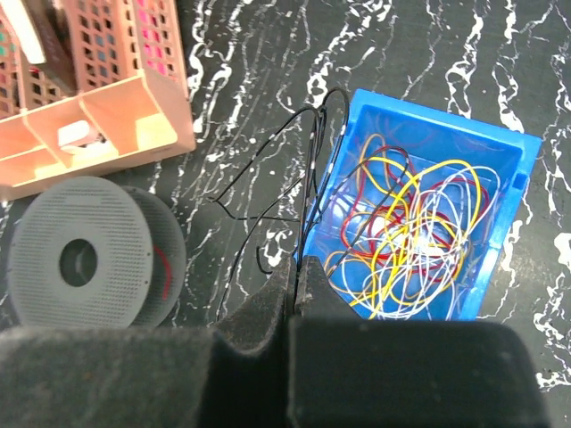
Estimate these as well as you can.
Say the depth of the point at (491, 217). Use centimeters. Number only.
30.8

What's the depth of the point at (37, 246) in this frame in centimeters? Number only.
47.7

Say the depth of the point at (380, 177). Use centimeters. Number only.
41.1

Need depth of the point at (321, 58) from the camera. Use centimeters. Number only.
46.2

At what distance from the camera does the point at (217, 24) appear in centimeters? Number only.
51.5

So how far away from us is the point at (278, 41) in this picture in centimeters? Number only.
48.3

